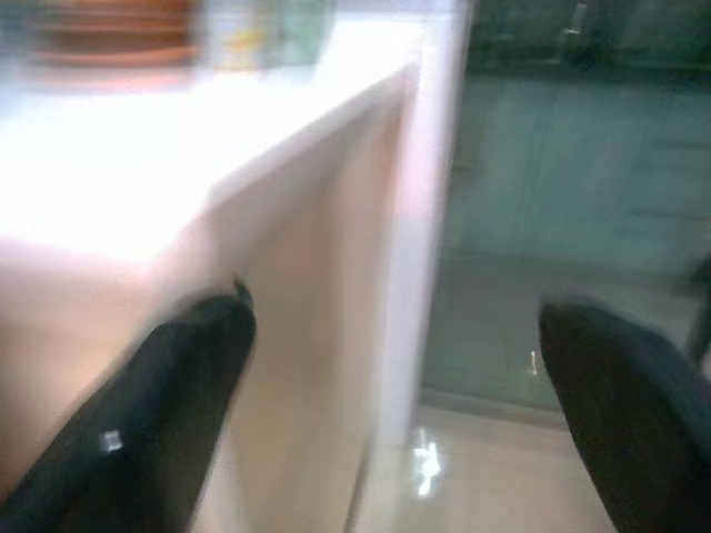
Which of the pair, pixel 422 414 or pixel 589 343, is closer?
pixel 589 343

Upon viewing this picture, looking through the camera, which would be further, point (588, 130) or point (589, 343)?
point (588, 130)

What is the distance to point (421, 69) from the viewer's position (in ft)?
2.049

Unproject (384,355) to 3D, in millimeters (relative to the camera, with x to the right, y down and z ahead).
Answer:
(46, 159, 805)

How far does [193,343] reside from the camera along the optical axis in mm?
72

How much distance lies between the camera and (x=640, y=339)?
73 millimetres

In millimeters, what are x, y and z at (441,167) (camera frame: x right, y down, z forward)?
(127, -153, 701)

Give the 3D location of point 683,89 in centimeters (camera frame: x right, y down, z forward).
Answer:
(62.6, -34.1, 87.1)

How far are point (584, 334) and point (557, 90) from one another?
38.56 inches

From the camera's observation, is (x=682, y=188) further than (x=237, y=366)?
Yes

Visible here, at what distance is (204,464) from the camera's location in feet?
0.247

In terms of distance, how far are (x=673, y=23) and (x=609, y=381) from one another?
1.048m

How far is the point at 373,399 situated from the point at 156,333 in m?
0.806

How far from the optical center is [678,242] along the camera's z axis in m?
0.993

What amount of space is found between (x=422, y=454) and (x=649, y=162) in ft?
2.439

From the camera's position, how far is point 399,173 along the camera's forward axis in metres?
0.694

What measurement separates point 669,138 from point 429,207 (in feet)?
1.801

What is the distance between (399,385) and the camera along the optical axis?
83.7 cm

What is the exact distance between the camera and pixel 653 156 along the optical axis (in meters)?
0.909

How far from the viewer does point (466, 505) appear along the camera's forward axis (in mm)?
825

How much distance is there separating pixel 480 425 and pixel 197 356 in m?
0.956
